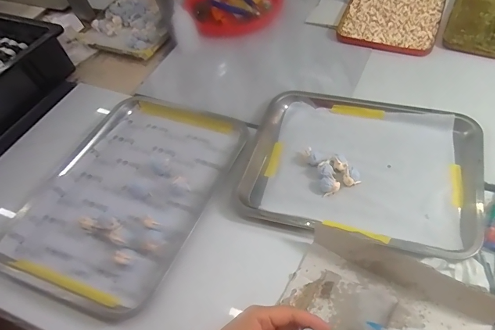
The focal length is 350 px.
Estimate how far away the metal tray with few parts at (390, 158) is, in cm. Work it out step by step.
Endpoints: (242, 174), (484, 213)
Actual span ~ 38.5 cm
Span in pixels = sqrt((484 - 242)**2 + (213 - 174)**2) = 245 px
Distance = focal length * actual span / span in pixels = 350 * 38.5 / 245 = 55.0 cm
